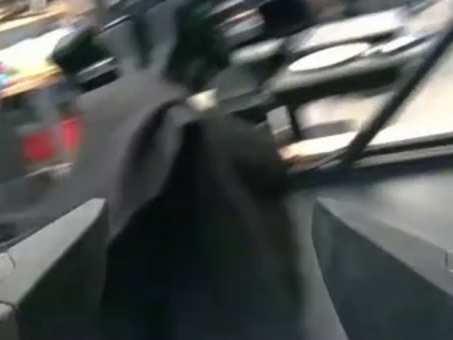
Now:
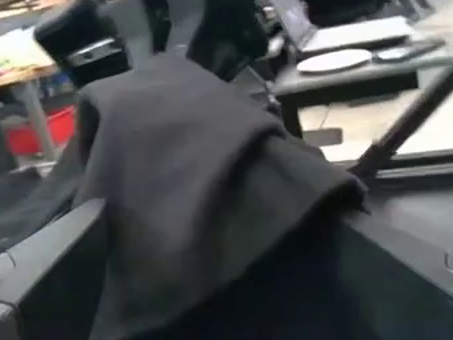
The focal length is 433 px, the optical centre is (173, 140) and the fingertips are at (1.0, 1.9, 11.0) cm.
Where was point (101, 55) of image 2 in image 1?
[103, 71]
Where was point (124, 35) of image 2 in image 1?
[119, 56]
